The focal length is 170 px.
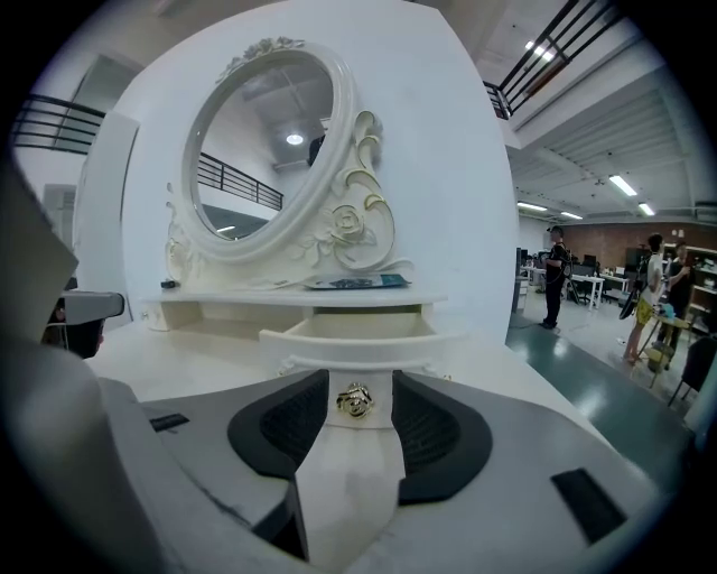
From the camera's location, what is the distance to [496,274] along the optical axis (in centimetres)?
32.8

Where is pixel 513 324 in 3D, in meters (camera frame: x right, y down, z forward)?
(0.453, 0.114, 0.385)

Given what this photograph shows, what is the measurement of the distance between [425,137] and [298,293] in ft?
1.303

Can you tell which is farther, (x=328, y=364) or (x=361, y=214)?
(x=361, y=214)

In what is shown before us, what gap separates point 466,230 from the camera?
0.312 meters

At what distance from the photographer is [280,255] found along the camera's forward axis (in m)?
0.316

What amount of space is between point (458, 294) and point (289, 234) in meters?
0.368

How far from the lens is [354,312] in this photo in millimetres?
208

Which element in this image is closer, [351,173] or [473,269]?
[351,173]

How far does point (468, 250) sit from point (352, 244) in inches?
9.74

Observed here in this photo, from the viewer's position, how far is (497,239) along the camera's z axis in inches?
12.37

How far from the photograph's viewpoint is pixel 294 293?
211 millimetres

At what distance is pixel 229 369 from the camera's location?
195mm

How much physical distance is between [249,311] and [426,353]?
1.210 feet

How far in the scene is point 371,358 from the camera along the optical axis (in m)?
0.107

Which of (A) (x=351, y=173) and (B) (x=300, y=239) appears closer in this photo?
(A) (x=351, y=173)

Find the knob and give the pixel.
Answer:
(354, 400)

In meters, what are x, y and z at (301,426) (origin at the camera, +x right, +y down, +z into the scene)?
(-0.028, 0.070, 0.068)
